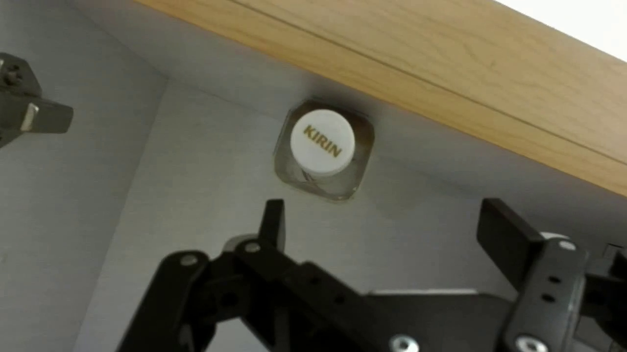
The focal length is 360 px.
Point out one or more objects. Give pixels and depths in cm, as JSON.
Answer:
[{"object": "open cabinet", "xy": [401, 83], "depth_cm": 17.3}, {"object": "bottle", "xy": [323, 147], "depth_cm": 16.4}]

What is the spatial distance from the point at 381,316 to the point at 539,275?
0.156ft

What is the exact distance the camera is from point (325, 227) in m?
0.459

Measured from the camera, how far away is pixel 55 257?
12.46 inches

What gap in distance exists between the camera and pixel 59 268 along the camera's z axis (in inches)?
13.00

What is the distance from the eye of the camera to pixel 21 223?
0.250 metres

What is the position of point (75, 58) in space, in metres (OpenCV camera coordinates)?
(-0.162, -0.080, 0.242)

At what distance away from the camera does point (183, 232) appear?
1.459 ft

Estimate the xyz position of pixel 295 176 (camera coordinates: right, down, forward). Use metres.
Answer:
(-0.012, -0.001, 0.207)

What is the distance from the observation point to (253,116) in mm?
441

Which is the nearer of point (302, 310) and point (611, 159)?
point (302, 310)

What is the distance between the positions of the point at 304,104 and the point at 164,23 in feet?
0.284

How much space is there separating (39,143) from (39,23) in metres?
0.080

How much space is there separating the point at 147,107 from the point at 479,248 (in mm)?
446

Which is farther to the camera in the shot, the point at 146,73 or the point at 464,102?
the point at 146,73

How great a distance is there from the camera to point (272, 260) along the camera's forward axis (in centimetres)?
10.8

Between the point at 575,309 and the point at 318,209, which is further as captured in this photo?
the point at 318,209

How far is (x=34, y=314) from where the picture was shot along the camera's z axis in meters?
0.315
